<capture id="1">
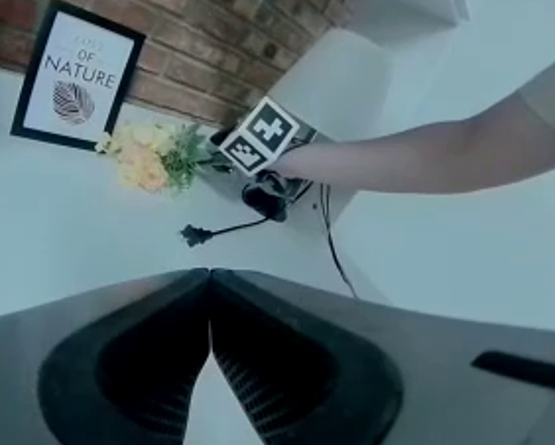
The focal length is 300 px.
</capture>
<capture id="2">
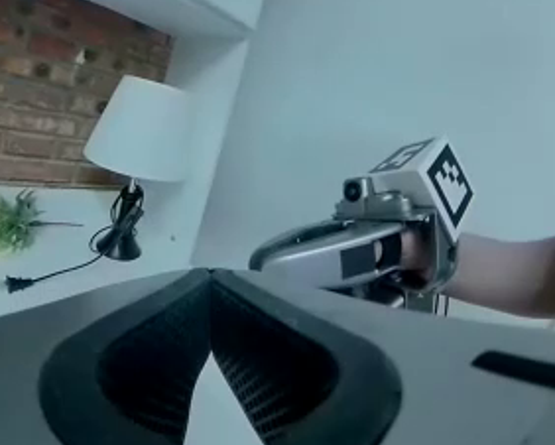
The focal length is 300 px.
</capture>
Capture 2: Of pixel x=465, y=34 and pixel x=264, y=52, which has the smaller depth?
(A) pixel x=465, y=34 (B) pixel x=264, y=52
A
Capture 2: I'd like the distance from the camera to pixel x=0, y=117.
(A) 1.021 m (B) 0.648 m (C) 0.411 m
C
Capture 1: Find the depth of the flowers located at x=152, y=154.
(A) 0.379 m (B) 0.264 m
A
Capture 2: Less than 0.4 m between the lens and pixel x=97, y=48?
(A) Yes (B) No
B
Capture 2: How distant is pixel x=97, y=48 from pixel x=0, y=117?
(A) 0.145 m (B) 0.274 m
B
